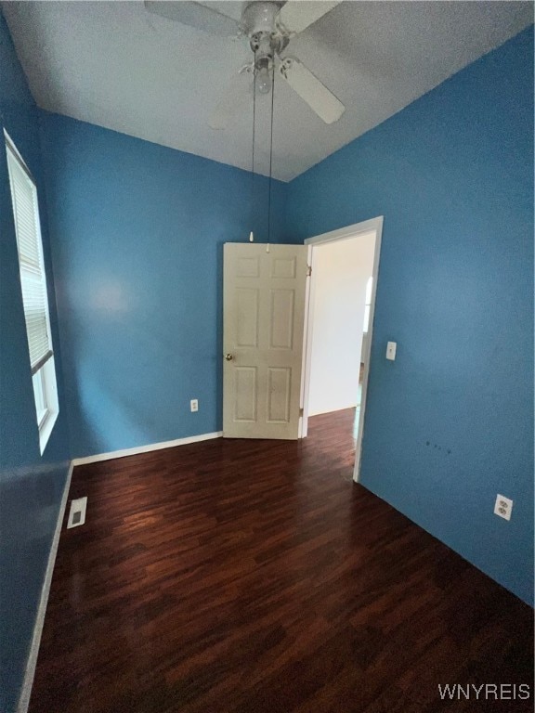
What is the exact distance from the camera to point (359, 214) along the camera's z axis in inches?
82.4

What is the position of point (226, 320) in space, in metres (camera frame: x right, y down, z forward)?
(-0.41, -0.35, 2.70)

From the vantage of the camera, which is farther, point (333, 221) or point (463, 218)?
point (333, 221)

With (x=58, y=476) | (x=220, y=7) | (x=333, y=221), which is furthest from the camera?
(x=333, y=221)

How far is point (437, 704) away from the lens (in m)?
0.99

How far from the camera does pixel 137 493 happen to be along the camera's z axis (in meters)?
2.02

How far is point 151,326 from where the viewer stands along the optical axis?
8.09 ft

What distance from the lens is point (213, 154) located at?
7.95 feet

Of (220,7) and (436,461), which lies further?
(436,461)

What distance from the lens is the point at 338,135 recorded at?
204 centimetres

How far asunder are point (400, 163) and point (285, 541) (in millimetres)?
2470

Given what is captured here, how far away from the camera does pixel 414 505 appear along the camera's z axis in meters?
1.82

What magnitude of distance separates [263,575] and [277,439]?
4.91 feet

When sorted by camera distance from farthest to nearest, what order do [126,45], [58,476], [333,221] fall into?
[333,221], [58,476], [126,45]

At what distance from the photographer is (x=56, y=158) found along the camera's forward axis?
1.97 m

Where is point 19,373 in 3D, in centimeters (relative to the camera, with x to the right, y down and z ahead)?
(-106, 7, 118)

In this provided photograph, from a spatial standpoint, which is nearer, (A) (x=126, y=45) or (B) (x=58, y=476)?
(A) (x=126, y=45)

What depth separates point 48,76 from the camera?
5.21ft

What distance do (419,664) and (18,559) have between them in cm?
160

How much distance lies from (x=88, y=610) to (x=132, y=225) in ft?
8.12

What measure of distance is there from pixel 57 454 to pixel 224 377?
1.44 meters

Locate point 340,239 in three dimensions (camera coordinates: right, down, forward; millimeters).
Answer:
(621, -993, 2342)

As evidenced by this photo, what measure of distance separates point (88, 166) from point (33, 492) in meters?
2.22
